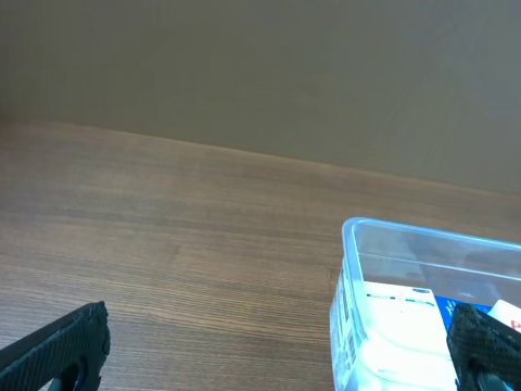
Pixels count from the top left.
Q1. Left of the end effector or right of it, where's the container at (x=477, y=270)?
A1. Right.

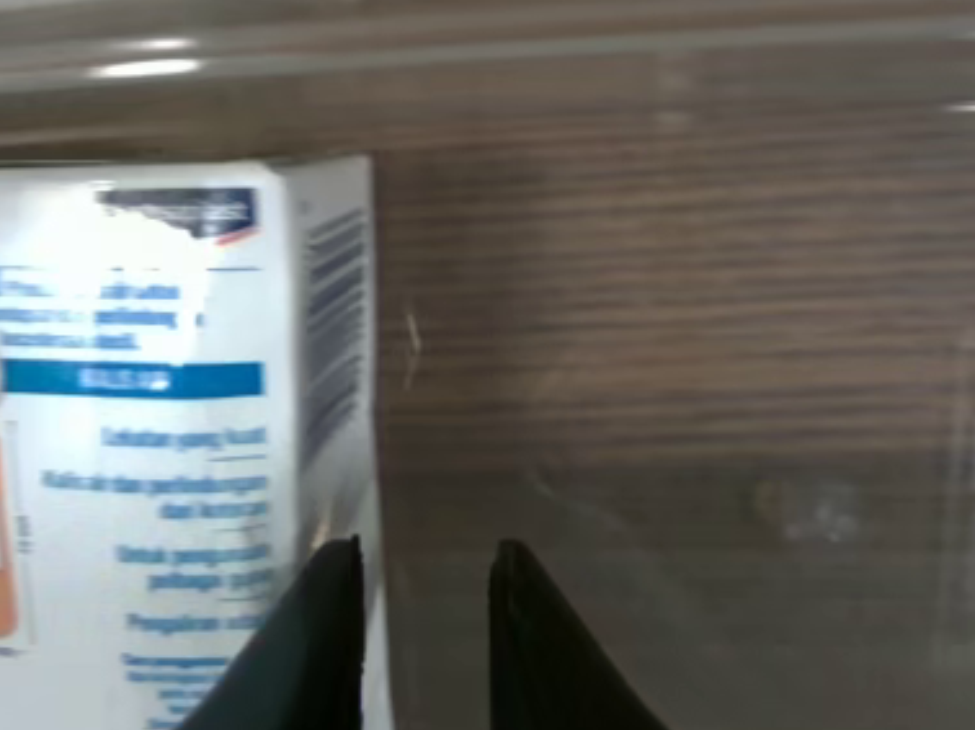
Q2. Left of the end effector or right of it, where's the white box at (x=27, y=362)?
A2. Left.

